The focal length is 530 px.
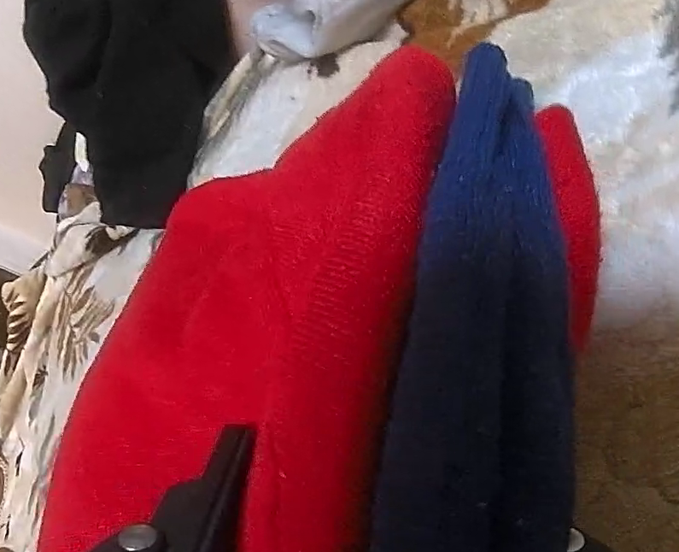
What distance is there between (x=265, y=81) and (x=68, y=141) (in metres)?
0.58

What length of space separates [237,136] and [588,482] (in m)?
0.32

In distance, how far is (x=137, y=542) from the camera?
7.4 centimetres

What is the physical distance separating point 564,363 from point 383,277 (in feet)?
0.12

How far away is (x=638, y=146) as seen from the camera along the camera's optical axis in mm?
131

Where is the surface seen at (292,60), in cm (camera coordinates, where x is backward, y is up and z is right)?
(-33.1, 14.5, -3.2)

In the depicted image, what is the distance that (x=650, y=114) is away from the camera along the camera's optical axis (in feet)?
0.43

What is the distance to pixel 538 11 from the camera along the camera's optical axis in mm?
177

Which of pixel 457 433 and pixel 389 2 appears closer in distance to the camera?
pixel 457 433

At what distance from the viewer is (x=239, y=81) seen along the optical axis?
0.41 metres

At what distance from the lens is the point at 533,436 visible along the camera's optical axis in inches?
3.01

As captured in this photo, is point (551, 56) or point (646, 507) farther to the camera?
point (551, 56)

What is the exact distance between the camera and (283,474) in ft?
0.27

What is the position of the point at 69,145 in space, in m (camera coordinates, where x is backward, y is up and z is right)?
(-0.769, 0.219, -0.445)

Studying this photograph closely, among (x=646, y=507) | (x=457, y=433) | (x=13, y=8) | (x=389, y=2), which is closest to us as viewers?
(x=457, y=433)

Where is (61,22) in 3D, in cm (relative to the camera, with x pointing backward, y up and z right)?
(-43.9, 26.3, -28.5)

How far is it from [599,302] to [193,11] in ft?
1.31

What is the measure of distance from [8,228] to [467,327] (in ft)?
4.61

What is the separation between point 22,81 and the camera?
31.32 inches

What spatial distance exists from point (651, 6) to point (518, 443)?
0.508 feet

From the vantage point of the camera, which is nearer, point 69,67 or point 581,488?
point 581,488

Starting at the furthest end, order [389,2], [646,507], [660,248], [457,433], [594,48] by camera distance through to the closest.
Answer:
[389,2] → [594,48] → [660,248] → [646,507] → [457,433]

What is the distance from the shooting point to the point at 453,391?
3.09 inches
